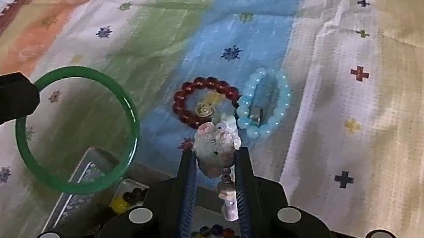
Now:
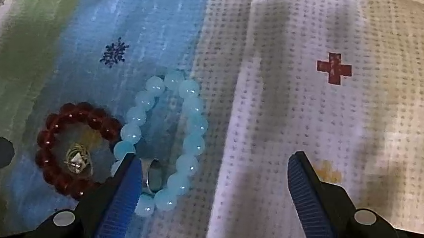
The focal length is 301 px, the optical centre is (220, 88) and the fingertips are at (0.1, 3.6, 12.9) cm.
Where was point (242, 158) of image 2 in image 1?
[308, 113]
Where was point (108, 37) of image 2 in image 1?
[226, 44]
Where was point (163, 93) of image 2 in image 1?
[266, 76]
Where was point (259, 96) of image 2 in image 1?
[319, 84]
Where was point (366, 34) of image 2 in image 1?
[378, 58]
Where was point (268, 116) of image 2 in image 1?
[323, 94]
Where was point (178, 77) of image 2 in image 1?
[274, 70]
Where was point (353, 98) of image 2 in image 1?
[368, 89]
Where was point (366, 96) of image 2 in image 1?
[375, 88]
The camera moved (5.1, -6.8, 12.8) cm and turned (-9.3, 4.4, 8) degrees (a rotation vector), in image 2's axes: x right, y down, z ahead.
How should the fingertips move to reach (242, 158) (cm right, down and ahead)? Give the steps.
Same point in image 1: (308, 113)
Lens distortion: small
With the camera's turn undone = (308, 113) rotated by (9.3, -4.4, -8) degrees = (283, 53)
Shift in y = 53 − 158 = -105 px
Pixels from centre = 53 − 88 = -35 px
Depth = (focal length × move down − pixels from centre × move ahead) / shift = (301 × (-6.8) − (-35) × 12.8) / (-105) = (-2046.8 − (-448)) / (-105) = -1598.8 / (-105) = 15.2 cm
Right of the camera = (x − centre x) × depth / focal length = (242 − 220) × 15.2 / 301 = 1.1 cm
Down from the camera = (y − centre y) × depth / focal length = (158 − 88) × 15.2 / 301 = 3.5 cm
Offset = (right, down, depth) − fingertips = (1.1, 3.5, 15.2) − (0.1, 3.6, 12.9) = (1.0, -0.1, 2.3) cm
If I closed now, would that point be between the fingertips? no
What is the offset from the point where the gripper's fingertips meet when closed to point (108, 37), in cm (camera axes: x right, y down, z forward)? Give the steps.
Same point in image 1: (226, 44)
Lens distortion: too large to triangulate
Estimated depth ≈ 20.4 cm
Right of the camera ≈ -8.0 cm
Down from the camera ≈ -3.7 cm
Offset = (right, down, depth) − fingertips = (-8.0, -3.7, 20.4) − (0.1, 3.6, 12.9) = (-8.1, -7.3, 7.5) cm
If I closed now, would that point be between the fingertips? no
